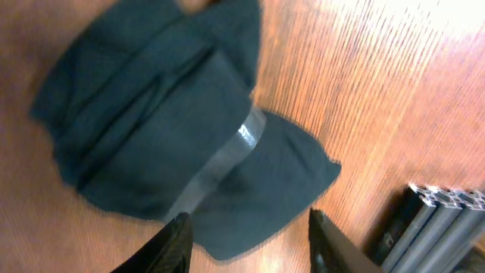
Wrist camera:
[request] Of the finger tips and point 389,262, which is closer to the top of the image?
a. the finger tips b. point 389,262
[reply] a
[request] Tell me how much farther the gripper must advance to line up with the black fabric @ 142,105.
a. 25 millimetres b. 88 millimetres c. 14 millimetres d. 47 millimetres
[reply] d
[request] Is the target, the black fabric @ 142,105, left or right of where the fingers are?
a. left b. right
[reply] a
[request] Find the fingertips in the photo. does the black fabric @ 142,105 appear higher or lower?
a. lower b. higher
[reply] b
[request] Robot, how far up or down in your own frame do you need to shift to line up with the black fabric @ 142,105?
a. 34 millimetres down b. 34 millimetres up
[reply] b
